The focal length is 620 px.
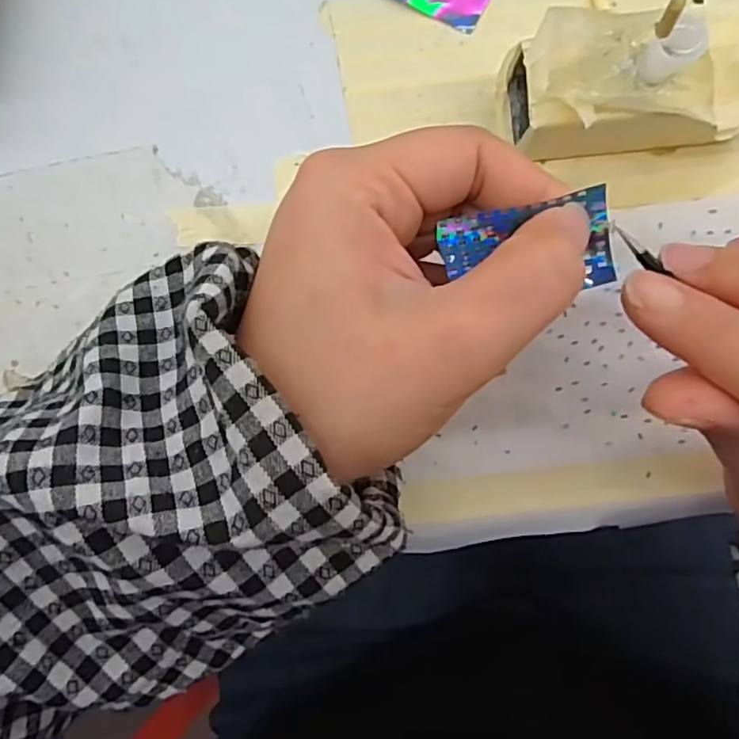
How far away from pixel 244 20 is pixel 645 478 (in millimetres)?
220

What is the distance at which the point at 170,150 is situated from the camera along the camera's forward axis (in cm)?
22.3

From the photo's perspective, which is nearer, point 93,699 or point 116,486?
point 116,486

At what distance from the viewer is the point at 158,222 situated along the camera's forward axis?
22.3 centimetres

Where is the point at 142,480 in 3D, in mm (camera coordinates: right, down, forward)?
(-51, 24, 136)

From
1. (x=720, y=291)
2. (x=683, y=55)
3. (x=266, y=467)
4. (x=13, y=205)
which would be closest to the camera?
(x=266, y=467)

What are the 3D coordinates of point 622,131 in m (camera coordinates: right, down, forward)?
(0.078, -0.075, 0.194)

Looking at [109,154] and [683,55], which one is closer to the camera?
[683,55]

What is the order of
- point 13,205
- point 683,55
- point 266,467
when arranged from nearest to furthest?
point 266,467
point 683,55
point 13,205

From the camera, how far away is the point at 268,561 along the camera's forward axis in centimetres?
14.9

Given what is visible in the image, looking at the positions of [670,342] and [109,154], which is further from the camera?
[109,154]

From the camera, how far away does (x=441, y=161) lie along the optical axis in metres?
0.153

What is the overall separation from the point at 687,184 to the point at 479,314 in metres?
0.136

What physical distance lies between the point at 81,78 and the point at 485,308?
18.8 centimetres

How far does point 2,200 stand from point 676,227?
248 millimetres

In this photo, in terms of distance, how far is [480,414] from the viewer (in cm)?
22.2

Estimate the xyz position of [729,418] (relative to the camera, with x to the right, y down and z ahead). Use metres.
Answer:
(0.080, 0.010, 0.145)

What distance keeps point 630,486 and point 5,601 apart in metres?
0.192

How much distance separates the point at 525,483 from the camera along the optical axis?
22.2cm

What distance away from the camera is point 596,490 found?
0.221m

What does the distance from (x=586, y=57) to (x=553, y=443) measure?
4.95 inches

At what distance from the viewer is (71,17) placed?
22.4 centimetres

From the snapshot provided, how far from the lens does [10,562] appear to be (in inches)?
5.79
